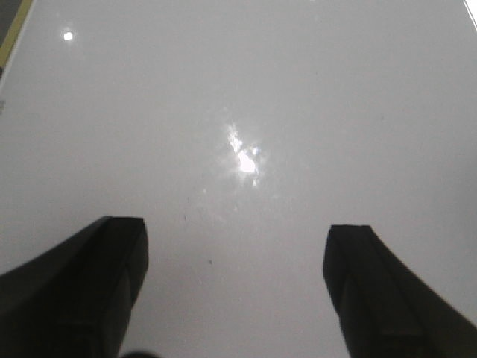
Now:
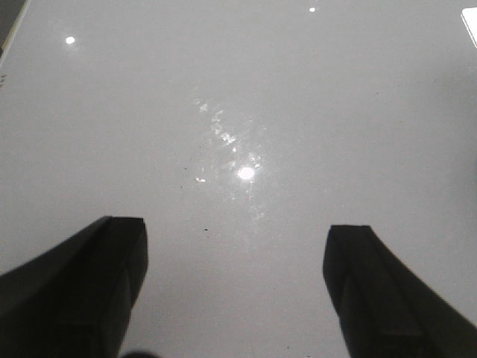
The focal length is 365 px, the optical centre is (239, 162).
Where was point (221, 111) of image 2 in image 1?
[226, 110]
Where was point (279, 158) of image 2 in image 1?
[282, 160]
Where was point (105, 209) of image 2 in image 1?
hidden
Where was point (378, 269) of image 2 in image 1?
on the gripper
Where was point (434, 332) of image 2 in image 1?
on the gripper
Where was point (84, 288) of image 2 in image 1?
on the gripper
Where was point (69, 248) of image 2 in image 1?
on the gripper
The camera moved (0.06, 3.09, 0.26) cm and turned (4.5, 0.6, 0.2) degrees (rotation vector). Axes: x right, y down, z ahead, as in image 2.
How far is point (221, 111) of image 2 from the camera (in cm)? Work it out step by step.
In image 1: (226, 110)
Lens distortion: small
Without the rotation = (226, 110) rotated by (-4.5, -0.6, -0.2) degrees = (222, 139)
Parallax in y = 139 - 111 = 28 px
Pixels from centre = 139 - 162 = -23 px
Depth = (focal length * move down - pixels from centre * move ahead) / parallax = (365 * 3.09 - (-23) * 0.26) / 28 = (1127.85 - (-5.98)) / 28 = 1133.83 / 28 = 40.5 cm
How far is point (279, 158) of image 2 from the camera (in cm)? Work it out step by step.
In image 1: (282, 160)
Lens distortion: small
Without the rotation = (282, 160) rotated by (-4.5, -0.6, -0.2) degrees = (278, 189)
Parallax in y = 189 - 158 = 31 px
Pixels from centre = 189 - 162 = 27 px
Depth = (focal length * move down - pixels from centre * move ahead) / parallax = (365 * 3.09 - 27 * 0.26) / 31 = (1127.85 - 7.02) / 31 = 1120.83 / 31 = 36.2 cm
